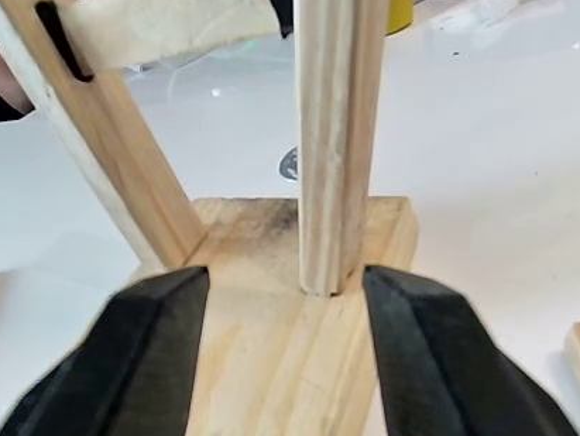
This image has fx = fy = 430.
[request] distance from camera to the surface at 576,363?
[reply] The camera is separated from the surface at 576,363 by 14.0 cm.
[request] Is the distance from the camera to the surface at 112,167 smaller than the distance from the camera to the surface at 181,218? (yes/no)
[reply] yes
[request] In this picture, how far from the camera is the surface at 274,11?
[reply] The surface at 274,11 sits 13.9 cm from the camera.
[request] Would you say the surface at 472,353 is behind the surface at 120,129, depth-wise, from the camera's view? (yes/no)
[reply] no
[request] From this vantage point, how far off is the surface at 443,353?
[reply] The camera is separated from the surface at 443,353 by 6.2 cm.
